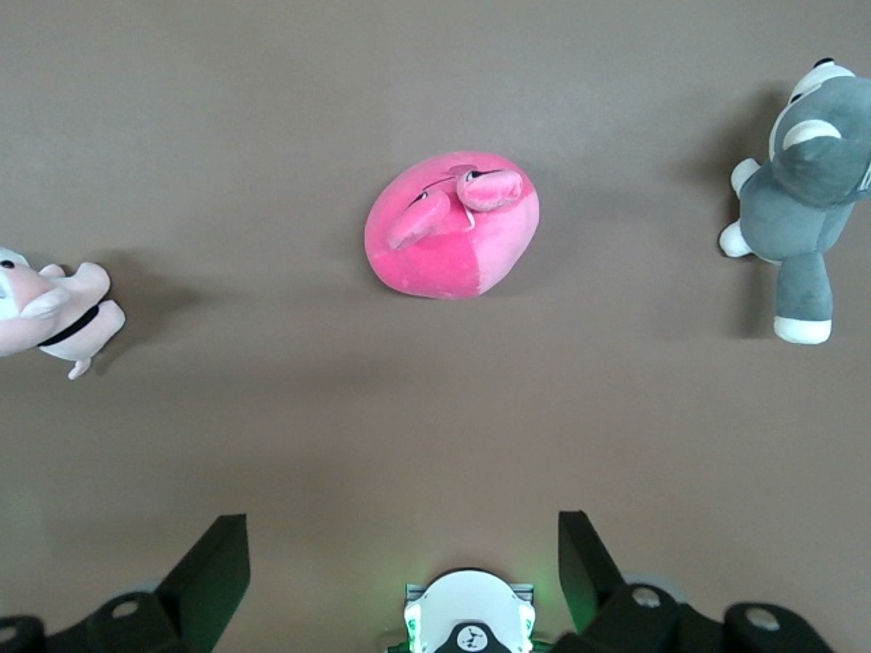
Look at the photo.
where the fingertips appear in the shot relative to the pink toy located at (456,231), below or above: below
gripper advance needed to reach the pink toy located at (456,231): 34 centimetres
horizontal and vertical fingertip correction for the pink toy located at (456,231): 3 centimetres to the right, 11 centimetres up
